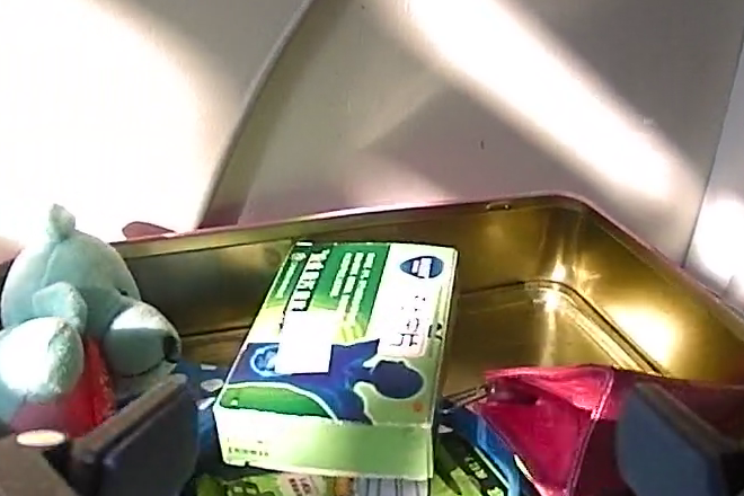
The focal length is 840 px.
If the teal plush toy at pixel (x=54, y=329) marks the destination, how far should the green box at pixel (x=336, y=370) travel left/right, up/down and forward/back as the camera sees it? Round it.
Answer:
left: 9 cm, up: 2 cm, back: 6 cm
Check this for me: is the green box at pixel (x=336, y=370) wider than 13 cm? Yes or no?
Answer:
no
